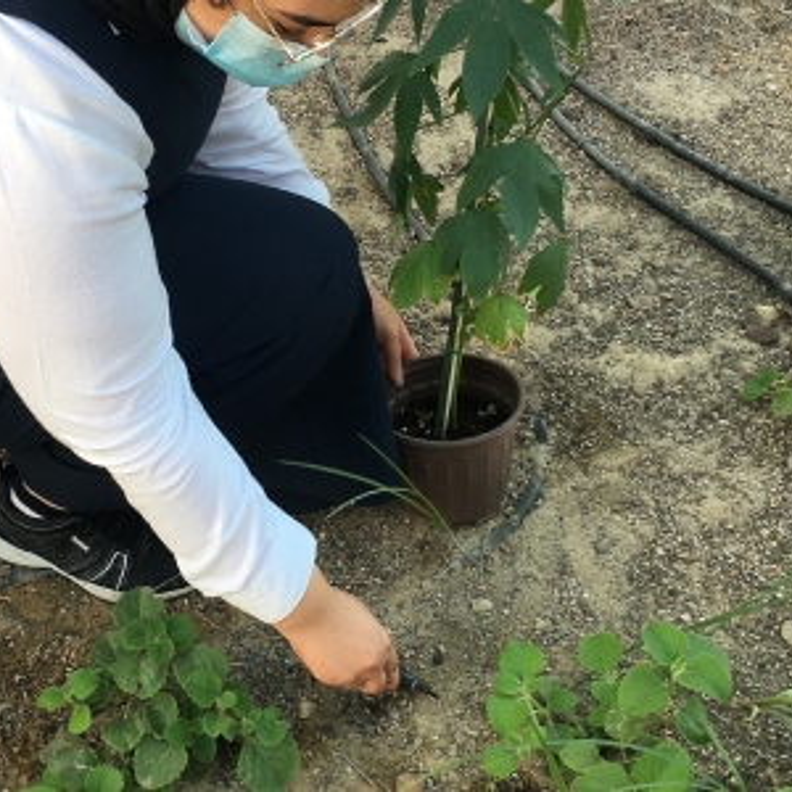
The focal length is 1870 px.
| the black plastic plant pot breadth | 12 cm |
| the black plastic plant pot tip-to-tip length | 18 cm |
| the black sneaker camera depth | 193 cm |
